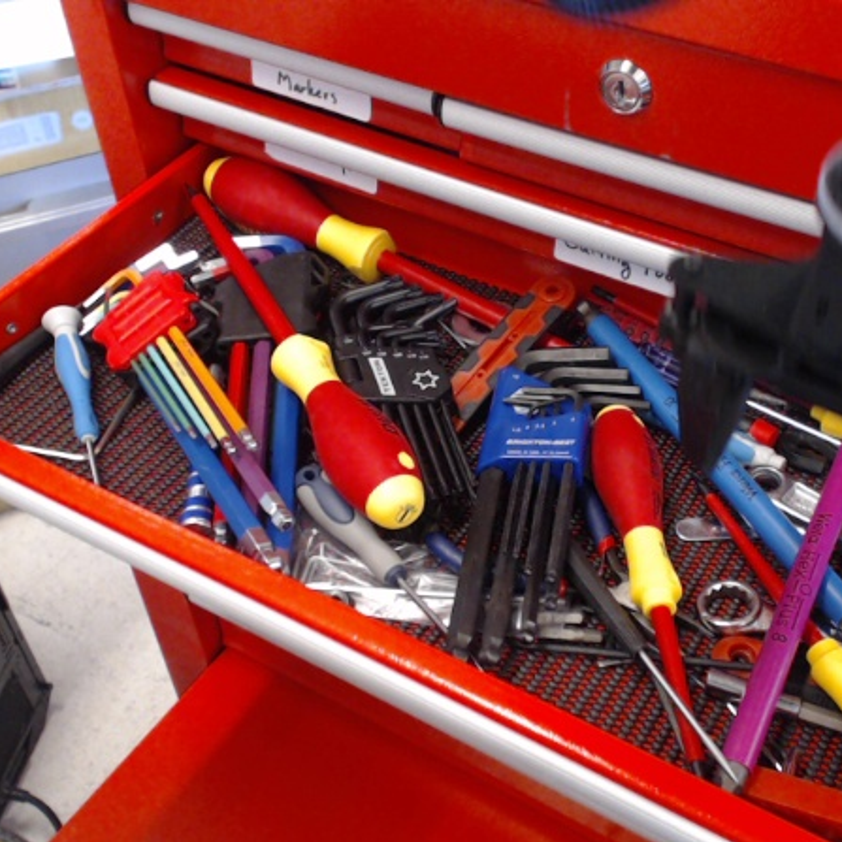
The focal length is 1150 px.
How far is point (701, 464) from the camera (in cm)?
34.6
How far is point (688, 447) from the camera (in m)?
0.343
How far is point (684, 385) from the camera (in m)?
0.322
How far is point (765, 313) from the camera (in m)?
0.302
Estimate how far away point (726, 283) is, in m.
0.308
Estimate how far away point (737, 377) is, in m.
0.316
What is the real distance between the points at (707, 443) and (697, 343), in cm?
3.6
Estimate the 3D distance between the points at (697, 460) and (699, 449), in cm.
0.6
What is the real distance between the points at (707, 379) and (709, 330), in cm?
1.3
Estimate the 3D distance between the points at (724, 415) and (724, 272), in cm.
4.7
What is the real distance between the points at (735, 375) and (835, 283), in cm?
5.2
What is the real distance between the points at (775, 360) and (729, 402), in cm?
2.4
